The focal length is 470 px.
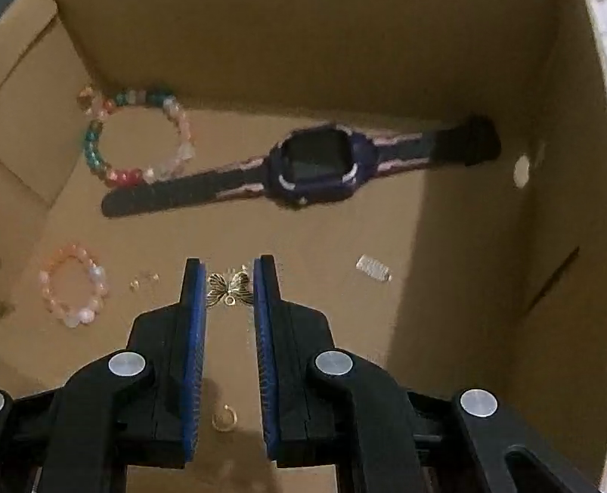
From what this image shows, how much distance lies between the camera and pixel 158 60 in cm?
26.1

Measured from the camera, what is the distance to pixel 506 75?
20.1 cm

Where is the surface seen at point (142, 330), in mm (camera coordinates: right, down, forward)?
(-32, 18, 90)

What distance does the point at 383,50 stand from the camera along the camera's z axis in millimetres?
210

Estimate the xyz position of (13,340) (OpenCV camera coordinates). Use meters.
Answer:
(-0.176, 0.067, 0.245)

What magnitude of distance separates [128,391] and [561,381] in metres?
0.118

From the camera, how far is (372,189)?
24.2 centimetres

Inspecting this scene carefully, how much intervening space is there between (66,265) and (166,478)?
143mm

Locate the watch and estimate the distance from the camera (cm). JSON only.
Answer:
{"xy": [303, 168], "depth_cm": 23.8}

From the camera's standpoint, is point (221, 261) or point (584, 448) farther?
point (221, 261)

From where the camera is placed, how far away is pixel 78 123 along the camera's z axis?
28.6 cm

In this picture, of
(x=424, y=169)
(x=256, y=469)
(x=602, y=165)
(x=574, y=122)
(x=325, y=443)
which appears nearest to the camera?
(x=325, y=443)

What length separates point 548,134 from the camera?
0.188m

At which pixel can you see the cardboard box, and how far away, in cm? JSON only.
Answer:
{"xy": [594, 134], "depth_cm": 12.4}

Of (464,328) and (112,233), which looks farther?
(112,233)

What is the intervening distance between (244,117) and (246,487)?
0.688ft

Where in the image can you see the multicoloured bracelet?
[133,137]

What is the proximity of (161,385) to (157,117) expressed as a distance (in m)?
0.254

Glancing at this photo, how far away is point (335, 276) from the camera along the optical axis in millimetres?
227

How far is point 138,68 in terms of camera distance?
0.273 meters
